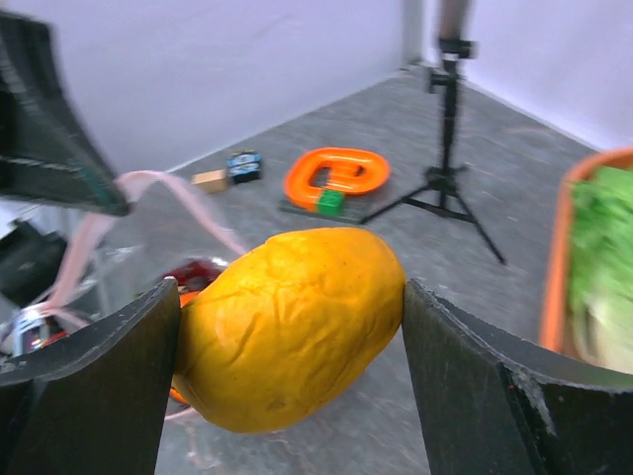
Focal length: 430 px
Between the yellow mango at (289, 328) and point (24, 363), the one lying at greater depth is the yellow mango at (289, 328).
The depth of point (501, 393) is 7.6 cm.
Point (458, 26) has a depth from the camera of 42.2 cm.
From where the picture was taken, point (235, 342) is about 12.3 cm away.
